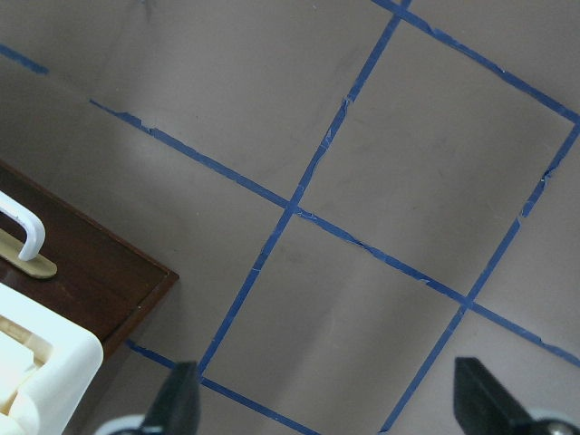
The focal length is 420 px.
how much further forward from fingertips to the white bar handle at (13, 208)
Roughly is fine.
roughly 16 centimetres
